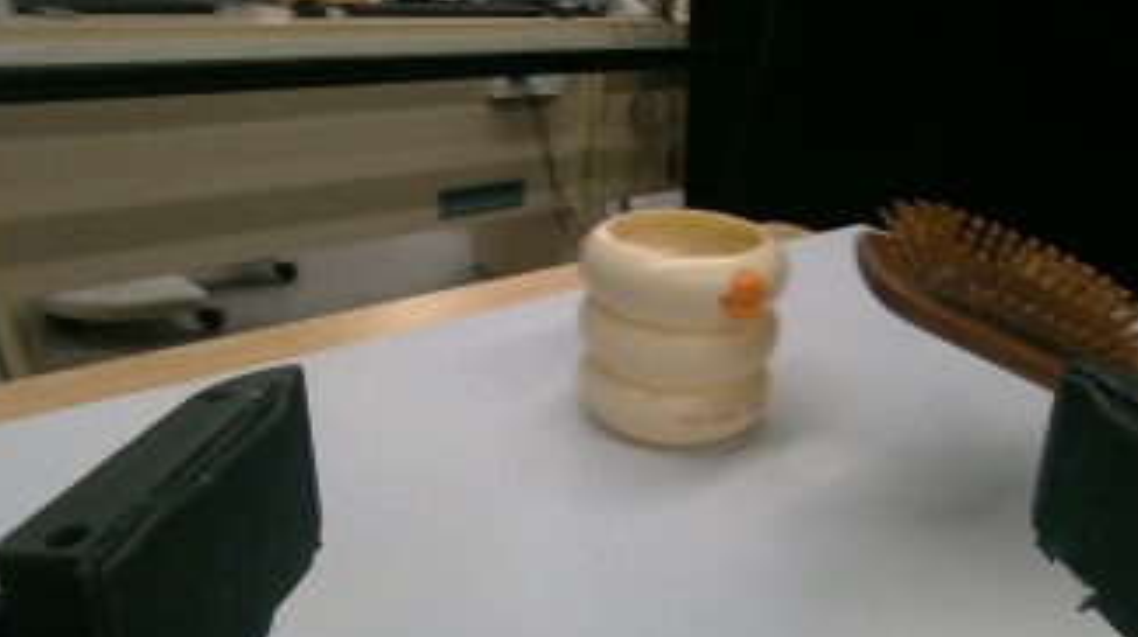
To help a person at the camera spot the hairbrush at pixel [964, 278], should I tell them it's left or right of the cup at pixel [681, 267]?
Right.
A cursor meant for the hairbrush at pixel [964, 278] was placed on the cup at pixel [681, 267] by mistake. Which direction, as seen in this photo, corrects it: left or right?
Right.
